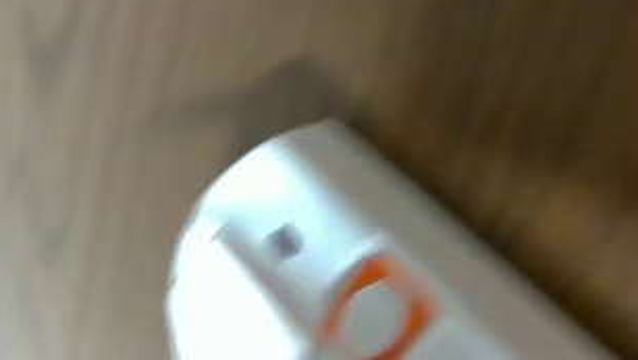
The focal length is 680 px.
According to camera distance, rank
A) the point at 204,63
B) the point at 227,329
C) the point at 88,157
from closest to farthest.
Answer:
the point at 227,329, the point at 204,63, the point at 88,157

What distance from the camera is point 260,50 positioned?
0.167 meters

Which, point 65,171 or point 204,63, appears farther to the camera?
point 65,171

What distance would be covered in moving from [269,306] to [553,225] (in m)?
0.058

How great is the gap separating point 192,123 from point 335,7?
68mm

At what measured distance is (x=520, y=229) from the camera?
0.424 ft

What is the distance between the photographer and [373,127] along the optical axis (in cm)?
14.8

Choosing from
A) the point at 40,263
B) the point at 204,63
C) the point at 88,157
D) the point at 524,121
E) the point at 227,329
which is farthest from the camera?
the point at 40,263

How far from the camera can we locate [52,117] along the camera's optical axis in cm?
26.6

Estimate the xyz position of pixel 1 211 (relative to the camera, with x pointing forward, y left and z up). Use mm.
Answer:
(353, 173, -17)

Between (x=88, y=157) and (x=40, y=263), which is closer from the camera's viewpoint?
(x=88, y=157)

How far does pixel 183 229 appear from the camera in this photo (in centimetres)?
21.6

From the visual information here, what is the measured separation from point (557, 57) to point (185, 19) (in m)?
0.105

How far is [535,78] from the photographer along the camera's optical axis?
12.0 centimetres

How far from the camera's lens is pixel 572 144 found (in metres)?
0.118

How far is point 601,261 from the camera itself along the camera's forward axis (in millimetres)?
120

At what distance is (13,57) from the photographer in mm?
280

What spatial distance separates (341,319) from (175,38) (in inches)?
3.94

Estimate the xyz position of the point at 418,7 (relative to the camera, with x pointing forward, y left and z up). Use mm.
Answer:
(132, -18, 32)

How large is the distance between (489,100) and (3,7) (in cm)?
22.4

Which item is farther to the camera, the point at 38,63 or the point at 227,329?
the point at 38,63

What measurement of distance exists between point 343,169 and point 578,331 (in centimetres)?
5.4

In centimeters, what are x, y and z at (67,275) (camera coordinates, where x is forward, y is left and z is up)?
(30.6, 11.8, -4.5)
